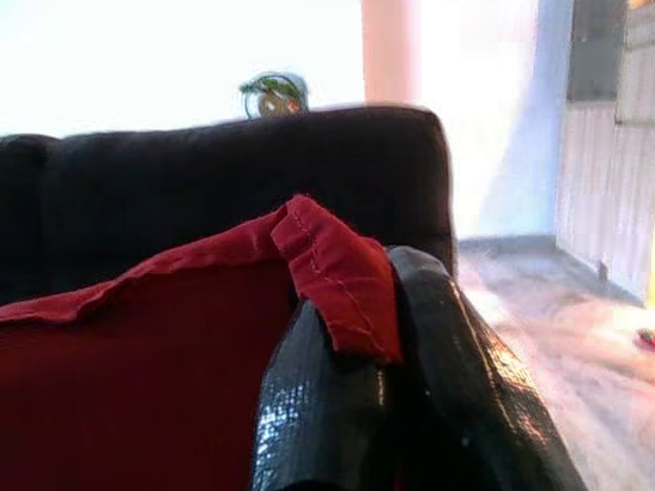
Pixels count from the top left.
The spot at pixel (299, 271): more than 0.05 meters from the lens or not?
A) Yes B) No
A
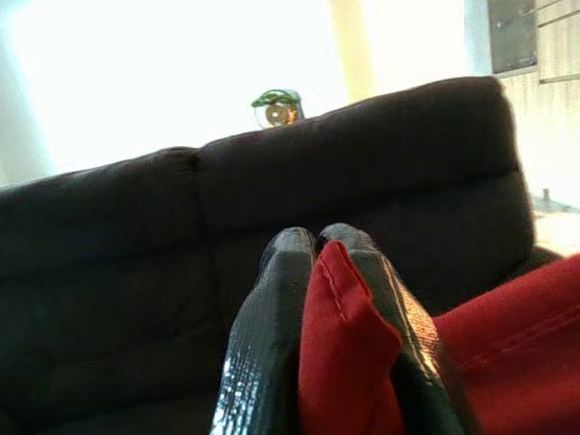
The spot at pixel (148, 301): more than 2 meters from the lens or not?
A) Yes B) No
B
